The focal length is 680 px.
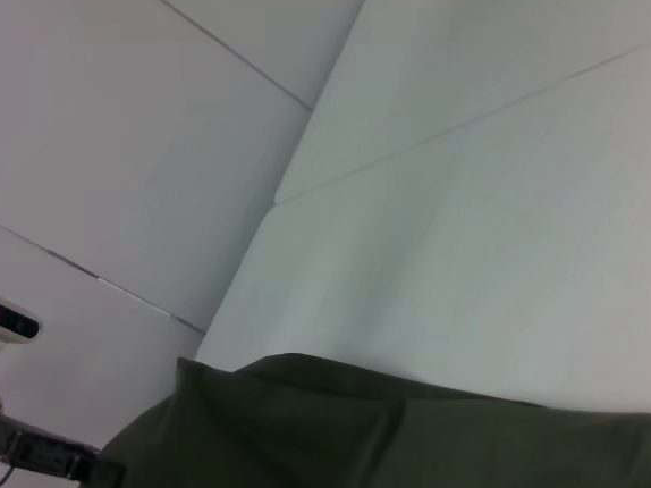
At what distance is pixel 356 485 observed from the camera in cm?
46.6

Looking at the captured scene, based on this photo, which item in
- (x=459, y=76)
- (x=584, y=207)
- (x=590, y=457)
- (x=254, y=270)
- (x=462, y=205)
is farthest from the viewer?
(x=254, y=270)

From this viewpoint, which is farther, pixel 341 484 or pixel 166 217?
pixel 166 217

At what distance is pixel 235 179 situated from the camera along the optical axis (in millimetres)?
1105

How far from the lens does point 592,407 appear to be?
374 mm

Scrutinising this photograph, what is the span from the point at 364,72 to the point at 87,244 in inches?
18.67

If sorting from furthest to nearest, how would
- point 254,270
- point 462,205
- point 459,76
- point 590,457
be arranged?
point 254,270 → point 459,76 → point 462,205 → point 590,457

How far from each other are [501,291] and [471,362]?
5.7cm

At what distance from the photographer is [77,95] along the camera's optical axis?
99.5cm

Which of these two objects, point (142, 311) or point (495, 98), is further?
point (142, 311)

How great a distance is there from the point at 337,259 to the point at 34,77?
1.720 ft

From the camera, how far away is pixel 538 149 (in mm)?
549

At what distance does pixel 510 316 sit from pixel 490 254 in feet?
0.233

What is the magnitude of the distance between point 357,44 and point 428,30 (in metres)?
0.252

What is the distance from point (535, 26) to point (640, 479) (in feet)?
1.565

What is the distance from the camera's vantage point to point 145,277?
1.031 meters

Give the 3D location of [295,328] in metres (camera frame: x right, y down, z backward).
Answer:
(-0.033, 0.093, -0.752)

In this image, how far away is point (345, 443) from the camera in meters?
0.488

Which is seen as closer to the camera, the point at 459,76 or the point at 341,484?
the point at 341,484

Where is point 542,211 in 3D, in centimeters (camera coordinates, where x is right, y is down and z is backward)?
(15.9, -2.4, -50.1)

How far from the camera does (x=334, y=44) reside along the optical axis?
1.196 metres

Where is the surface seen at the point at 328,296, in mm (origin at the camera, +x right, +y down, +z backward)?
(3, 56, -725)

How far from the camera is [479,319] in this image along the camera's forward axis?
495 millimetres
